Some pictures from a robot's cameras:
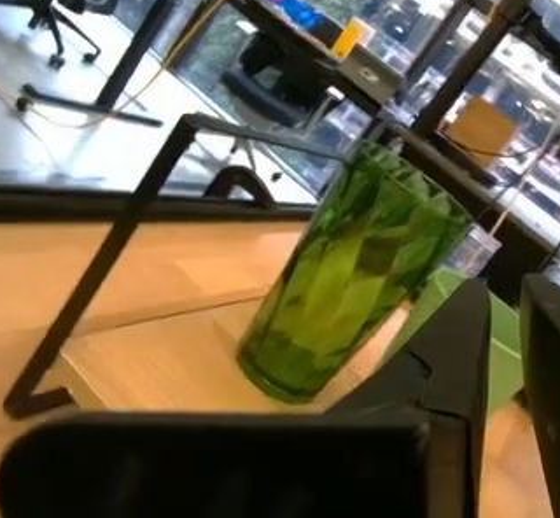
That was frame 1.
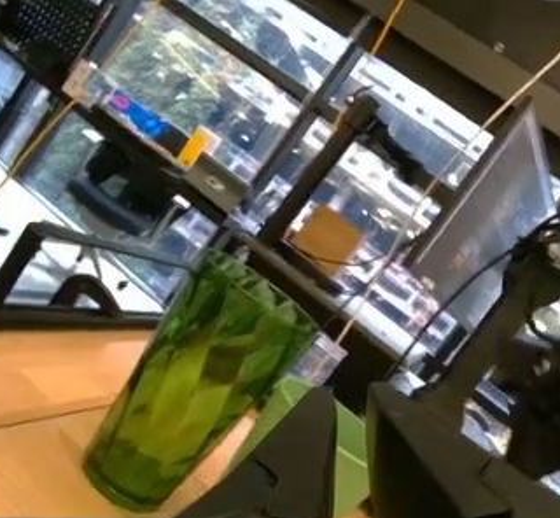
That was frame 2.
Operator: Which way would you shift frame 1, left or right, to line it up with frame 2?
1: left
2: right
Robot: 1
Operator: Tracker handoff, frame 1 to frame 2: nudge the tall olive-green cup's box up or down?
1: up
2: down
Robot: 2
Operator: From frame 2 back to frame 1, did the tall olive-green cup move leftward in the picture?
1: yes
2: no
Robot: 2
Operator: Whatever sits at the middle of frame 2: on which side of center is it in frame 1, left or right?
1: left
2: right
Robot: 2
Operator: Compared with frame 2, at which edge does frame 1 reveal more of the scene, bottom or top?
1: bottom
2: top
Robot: 1
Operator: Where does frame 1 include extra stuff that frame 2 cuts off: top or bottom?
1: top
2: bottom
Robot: 2
